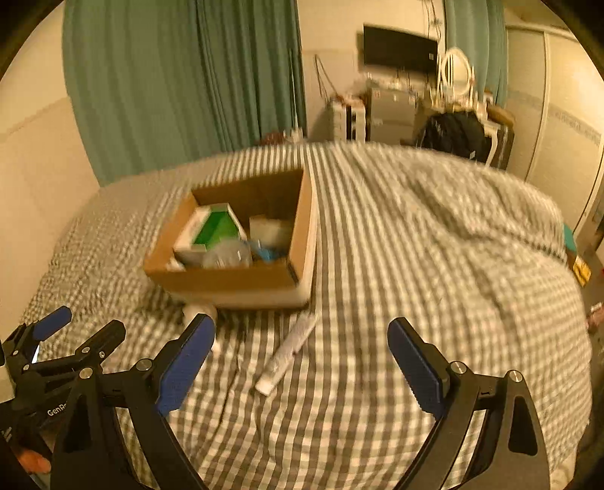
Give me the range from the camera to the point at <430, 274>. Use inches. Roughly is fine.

12 inches

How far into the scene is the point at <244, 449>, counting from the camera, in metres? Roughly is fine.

0.19 metres

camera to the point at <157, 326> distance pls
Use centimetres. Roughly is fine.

30 centimetres

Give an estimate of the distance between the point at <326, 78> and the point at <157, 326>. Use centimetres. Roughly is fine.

225 centimetres

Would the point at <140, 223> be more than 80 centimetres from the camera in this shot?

nope

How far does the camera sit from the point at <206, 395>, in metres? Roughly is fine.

0.23 metres

